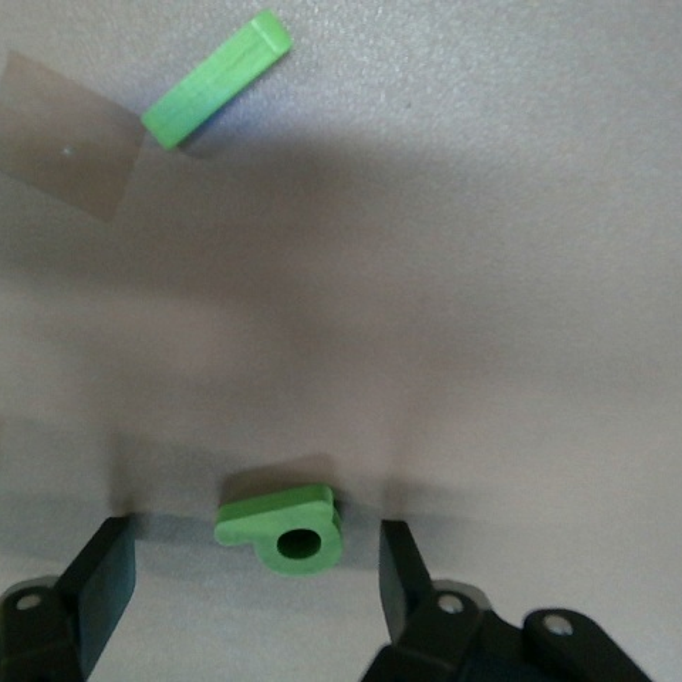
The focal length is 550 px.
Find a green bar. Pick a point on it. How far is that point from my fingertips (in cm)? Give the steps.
Where the fingertips would meet: at (261, 543), depth ≈ 16.4 cm
Green bar: at (260, 43), depth ≈ 10.2 cm
Ahead = object depth - fingertip depth = 10.2 - 16.4 = -6.2 cm
Right of the fingertips ≈ 0.4 cm
Down from the fingertips ≈ -11.6 cm
Total distance = sqrt(ahead^2 + right^2 + down^2) = sqrt((-6.2)^2 + 0.4^2 + (-11.6)^2) = 13.2 cm
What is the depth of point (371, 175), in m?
0.12
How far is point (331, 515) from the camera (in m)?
0.14
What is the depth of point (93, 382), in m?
0.14
